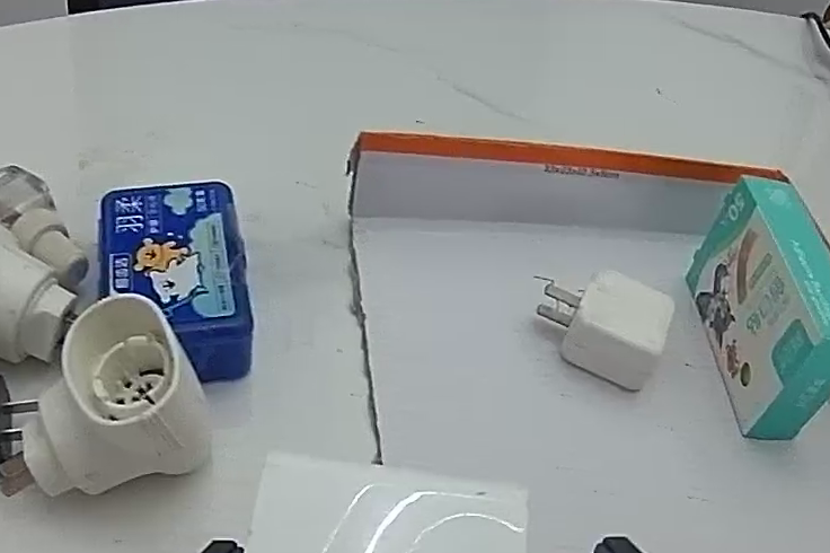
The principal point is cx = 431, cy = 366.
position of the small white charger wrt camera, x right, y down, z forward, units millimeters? (76, -17, 336)
